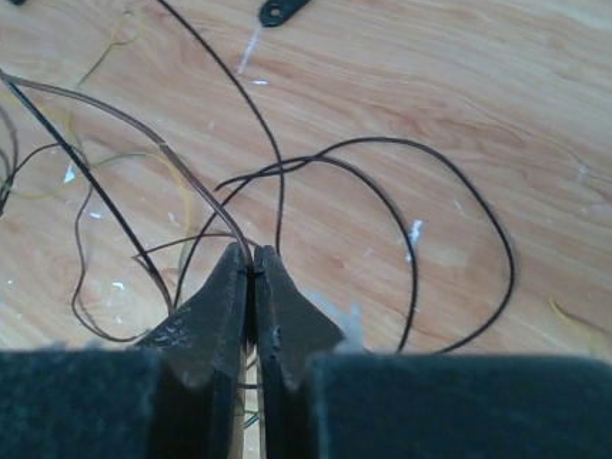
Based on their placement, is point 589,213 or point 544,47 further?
point 544,47

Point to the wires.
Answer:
(374, 141)

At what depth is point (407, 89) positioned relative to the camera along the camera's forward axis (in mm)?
370

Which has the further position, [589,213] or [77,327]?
[77,327]

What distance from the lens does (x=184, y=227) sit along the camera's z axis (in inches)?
14.67

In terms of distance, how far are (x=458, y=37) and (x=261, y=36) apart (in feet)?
0.459

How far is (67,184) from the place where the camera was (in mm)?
400

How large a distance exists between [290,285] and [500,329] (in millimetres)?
237

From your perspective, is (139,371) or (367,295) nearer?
(139,371)

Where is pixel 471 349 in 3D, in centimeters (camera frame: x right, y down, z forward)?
(9.0, 6.6, 32.0)

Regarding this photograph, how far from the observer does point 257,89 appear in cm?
39.2

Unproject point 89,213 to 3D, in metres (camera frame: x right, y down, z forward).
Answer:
(-0.157, -0.012, 0.390)

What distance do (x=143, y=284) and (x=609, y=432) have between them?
357mm

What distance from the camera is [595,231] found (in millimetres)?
325

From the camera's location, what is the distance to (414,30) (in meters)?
0.382

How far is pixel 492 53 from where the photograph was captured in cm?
36.6

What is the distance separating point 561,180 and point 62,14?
1.345ft

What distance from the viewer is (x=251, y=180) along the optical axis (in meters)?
0.373
